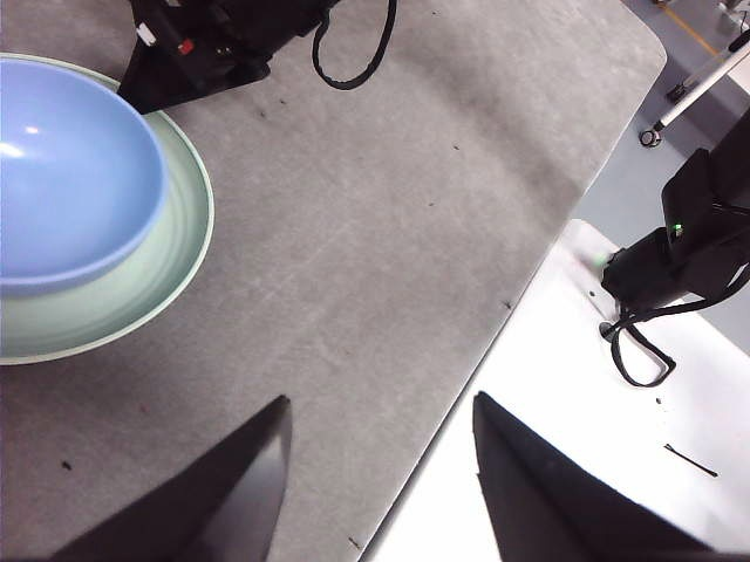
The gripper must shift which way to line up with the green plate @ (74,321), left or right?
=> left
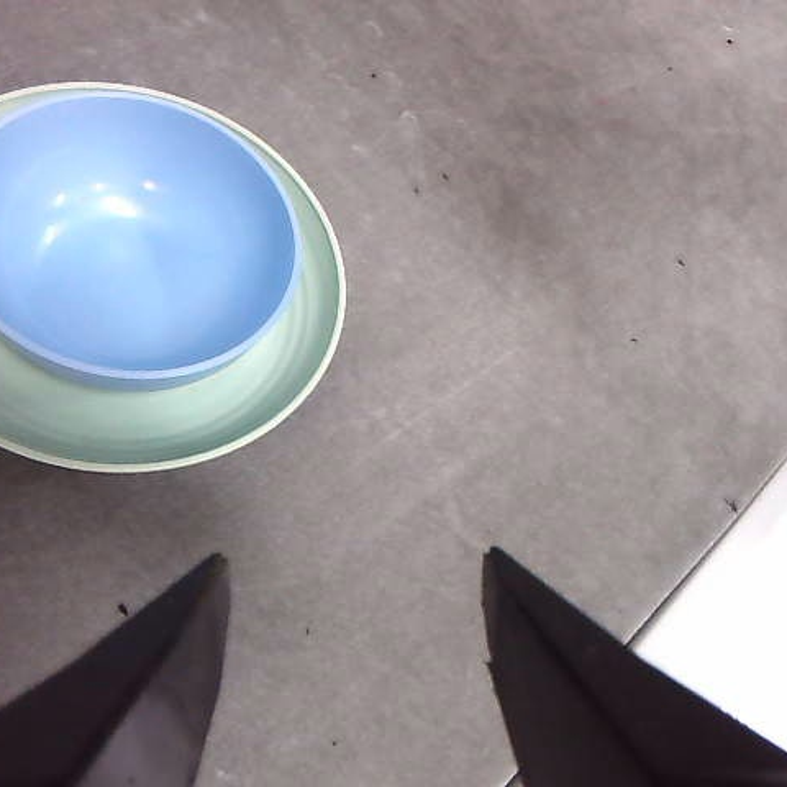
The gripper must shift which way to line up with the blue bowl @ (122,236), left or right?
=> left
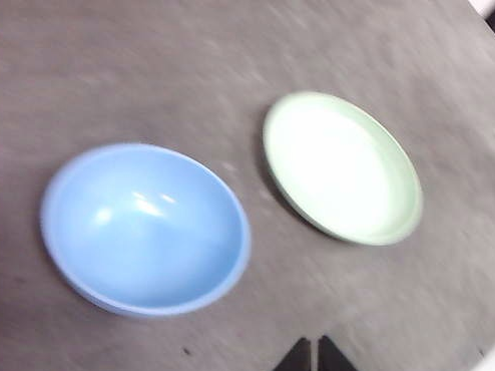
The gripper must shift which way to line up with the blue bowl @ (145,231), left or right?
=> left
